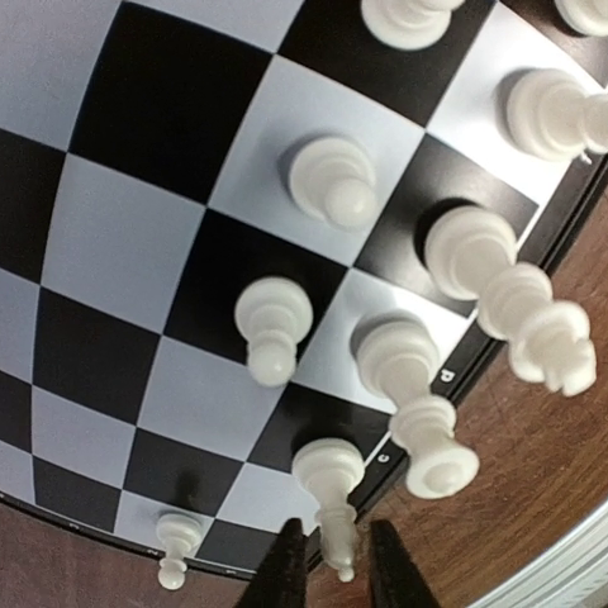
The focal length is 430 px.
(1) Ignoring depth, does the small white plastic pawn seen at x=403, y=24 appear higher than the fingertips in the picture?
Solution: Yes.
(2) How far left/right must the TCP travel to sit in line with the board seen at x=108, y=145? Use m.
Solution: I'd say 0.045 meters left.
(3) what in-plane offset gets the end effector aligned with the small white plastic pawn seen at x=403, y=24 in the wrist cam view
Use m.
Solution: Just 0.010 meters right and 0.107 meters up.
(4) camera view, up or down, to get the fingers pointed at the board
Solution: Move up in the image.
